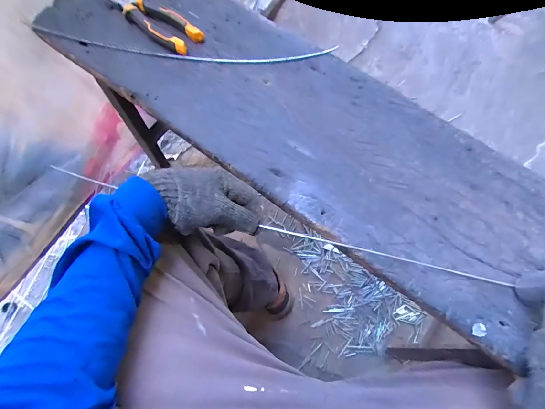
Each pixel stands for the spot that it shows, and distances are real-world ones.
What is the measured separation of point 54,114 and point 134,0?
29.1cm

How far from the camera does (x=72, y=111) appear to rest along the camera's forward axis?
2.235 ft

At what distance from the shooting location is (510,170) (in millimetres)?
421

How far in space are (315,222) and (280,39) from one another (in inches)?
11.98

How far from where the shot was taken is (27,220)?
638mm

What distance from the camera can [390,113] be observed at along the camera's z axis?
0.45 metres

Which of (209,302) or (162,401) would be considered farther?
(209,302)

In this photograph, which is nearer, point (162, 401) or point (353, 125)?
point (162, 401)

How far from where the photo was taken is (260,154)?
1.419 ft

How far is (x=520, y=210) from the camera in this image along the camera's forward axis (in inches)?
15.80

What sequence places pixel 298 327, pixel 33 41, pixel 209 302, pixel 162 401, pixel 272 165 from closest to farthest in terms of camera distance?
pixel 162 401 < pixel 209 302 < pixel 272 165 < pixel 33 41 < pixel 298 327

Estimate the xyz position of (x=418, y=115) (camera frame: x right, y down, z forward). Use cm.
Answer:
(22.0, -13.2, 45.1)

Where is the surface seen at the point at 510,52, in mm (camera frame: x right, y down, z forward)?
(746, -475, 928)

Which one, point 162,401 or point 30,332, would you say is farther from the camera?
point 162,401

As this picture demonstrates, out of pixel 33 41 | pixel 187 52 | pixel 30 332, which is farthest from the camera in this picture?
pixel 33 41

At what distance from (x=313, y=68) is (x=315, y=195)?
210mm

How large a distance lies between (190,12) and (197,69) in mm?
120

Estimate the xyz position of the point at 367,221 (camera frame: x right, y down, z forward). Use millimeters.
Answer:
(128, 23, 406)

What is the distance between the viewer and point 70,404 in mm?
246

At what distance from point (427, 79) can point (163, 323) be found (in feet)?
3.23

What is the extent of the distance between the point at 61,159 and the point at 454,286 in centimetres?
76.5

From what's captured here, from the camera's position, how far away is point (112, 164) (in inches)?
32.75

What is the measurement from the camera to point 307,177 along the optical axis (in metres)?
0.43
